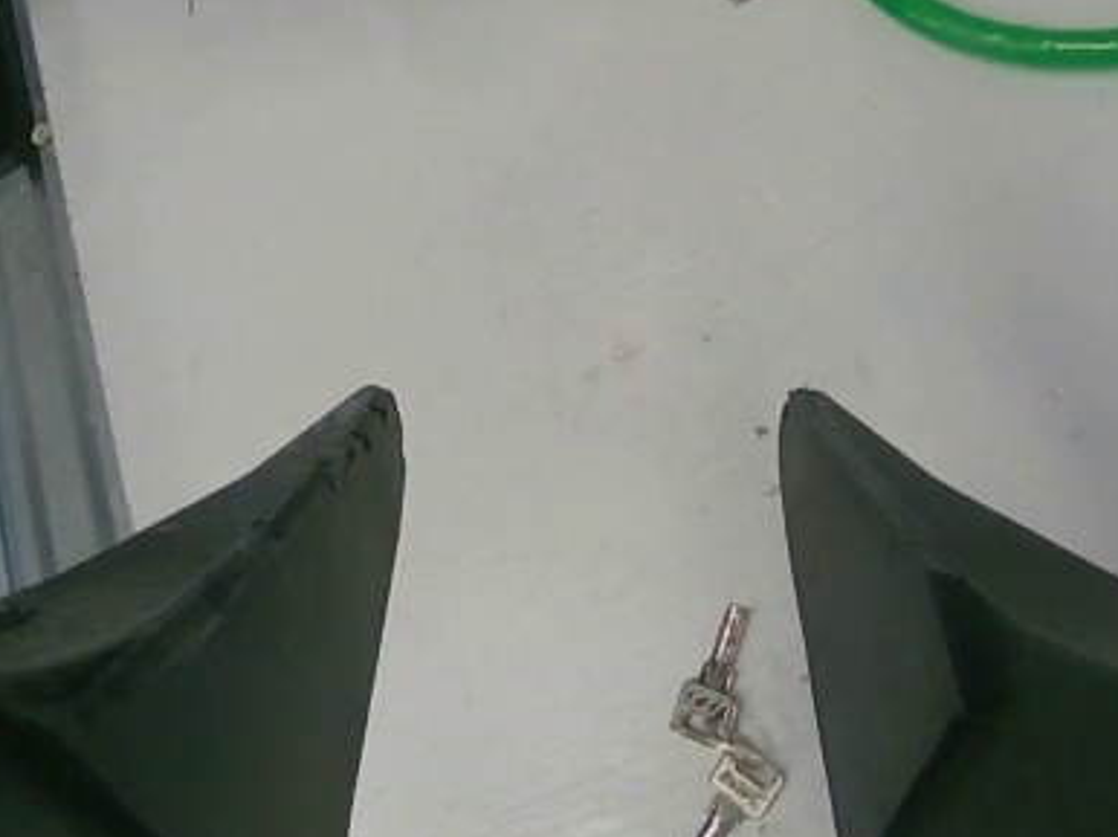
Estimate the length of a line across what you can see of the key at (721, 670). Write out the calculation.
Actual span ≈ 4.1 cm
Edge pixels: (697, 743), (743, 605)
Span in the image = √((743 − 697)² + (743 − 605)²) = 145 px
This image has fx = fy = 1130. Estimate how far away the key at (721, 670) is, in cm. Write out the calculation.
Depth = focal length × actual span ÷ span in the image = 1130 × 4.1 ÷ 145 = 32.0 cm
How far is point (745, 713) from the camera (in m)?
0.326
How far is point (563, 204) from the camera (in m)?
0.398
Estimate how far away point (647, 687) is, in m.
0.339
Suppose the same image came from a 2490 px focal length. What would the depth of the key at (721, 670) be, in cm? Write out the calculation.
Depth = focal length × actual span ÷ span in the image = 2490 × 4.1 ÷ 145 = 70.4 cm
